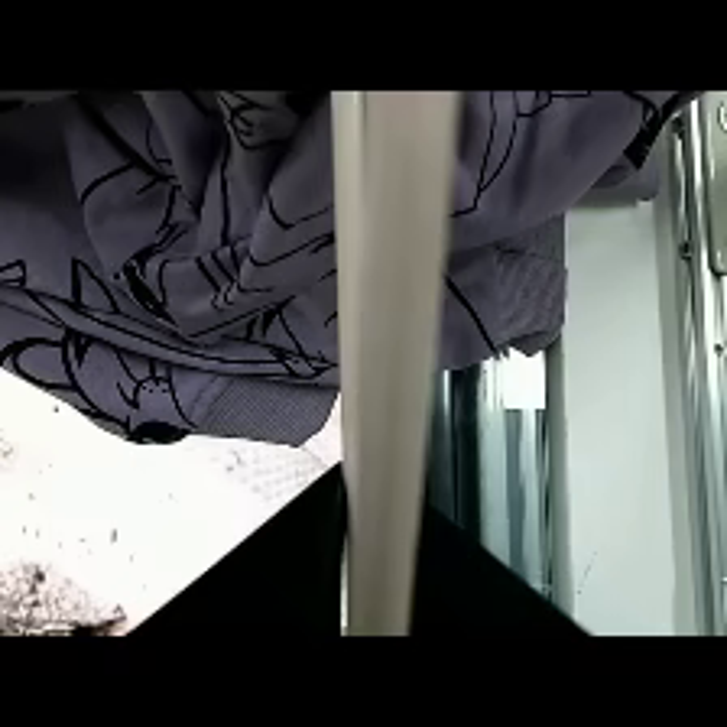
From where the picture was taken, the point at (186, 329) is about 11.3 inches away.
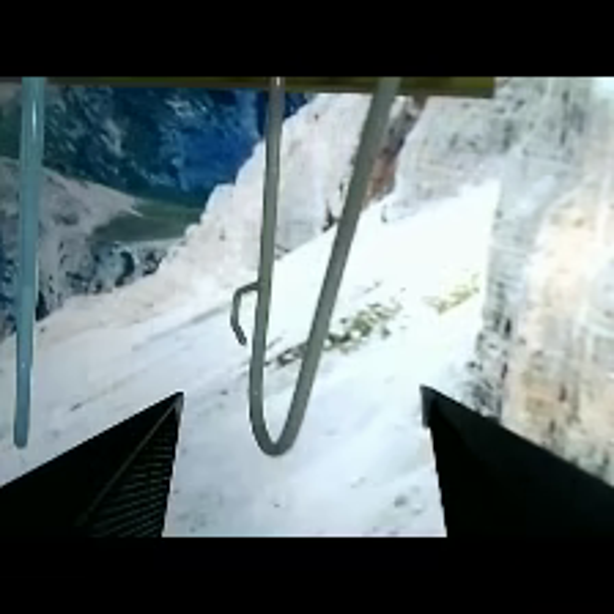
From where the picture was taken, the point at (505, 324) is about 10.7 inches away.
